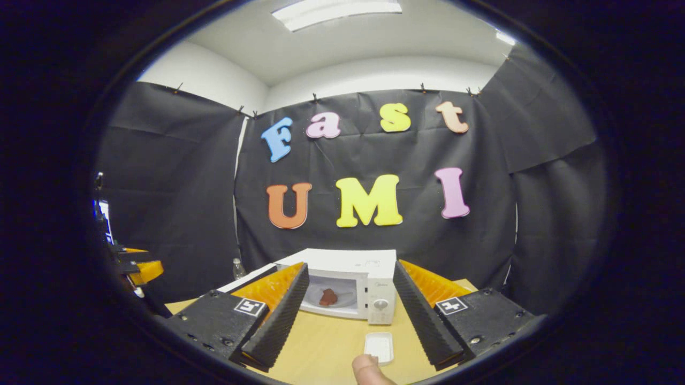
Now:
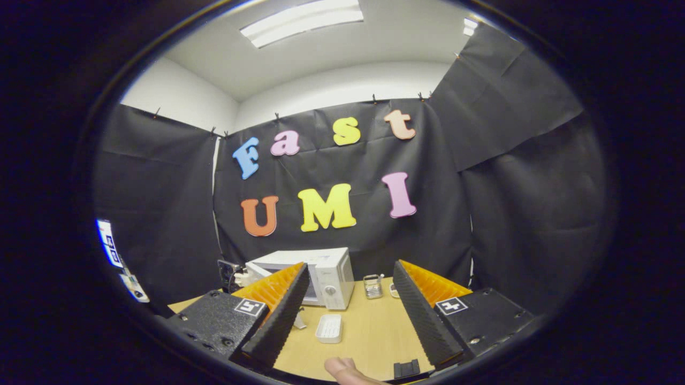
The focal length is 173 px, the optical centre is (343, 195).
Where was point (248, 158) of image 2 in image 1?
[279, 139]
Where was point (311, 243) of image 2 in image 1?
[346, 241]
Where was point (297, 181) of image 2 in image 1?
[336, 168]
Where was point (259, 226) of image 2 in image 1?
[286, 217]
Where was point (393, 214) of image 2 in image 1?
[445, 213]
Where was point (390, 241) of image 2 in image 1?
[437, 244]
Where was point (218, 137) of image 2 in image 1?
[246, 116]
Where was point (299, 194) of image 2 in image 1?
[338, 183]
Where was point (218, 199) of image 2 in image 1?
[240, 183]
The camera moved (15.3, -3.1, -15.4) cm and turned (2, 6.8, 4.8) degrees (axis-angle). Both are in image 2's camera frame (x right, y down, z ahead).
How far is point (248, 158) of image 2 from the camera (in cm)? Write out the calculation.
In image 1: (279, 139)
Lens distortion: too large to triangulate
Estimated depth ≈ 123.4 cm
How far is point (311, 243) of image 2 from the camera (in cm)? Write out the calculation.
In image 1: (346, 241)
Lens distortion: too large to triangulate
Estimated depth ≈ 108.2 cm
